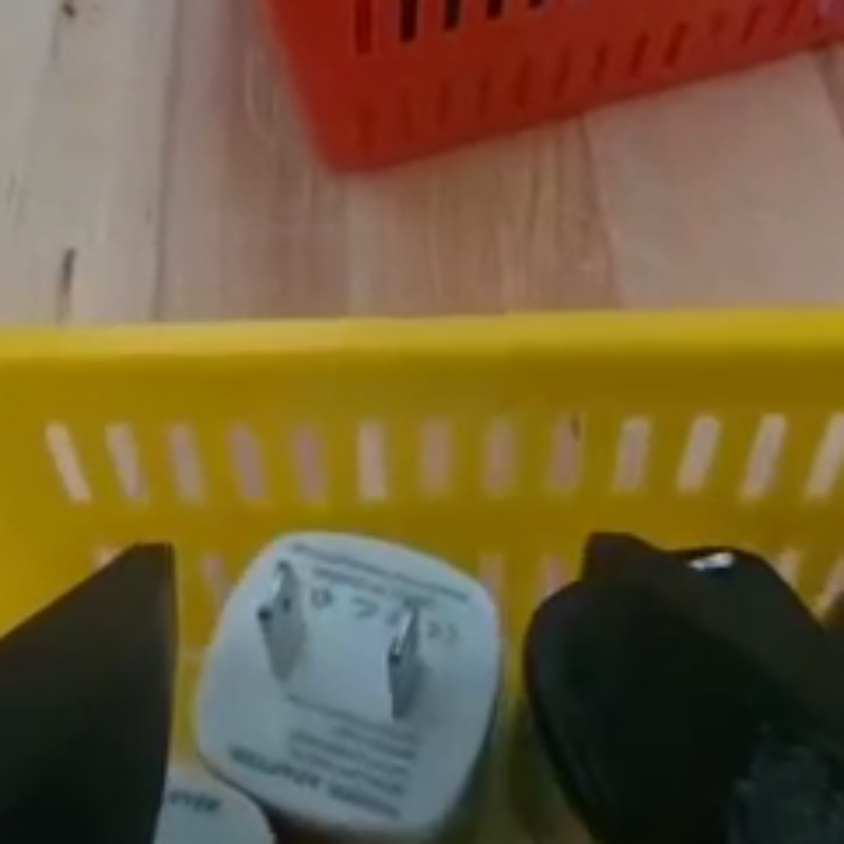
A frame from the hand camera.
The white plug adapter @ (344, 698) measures 2.9 cm across.
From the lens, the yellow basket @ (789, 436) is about 11.6 cm away.
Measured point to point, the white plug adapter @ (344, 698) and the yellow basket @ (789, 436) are 5.3 cm apart.
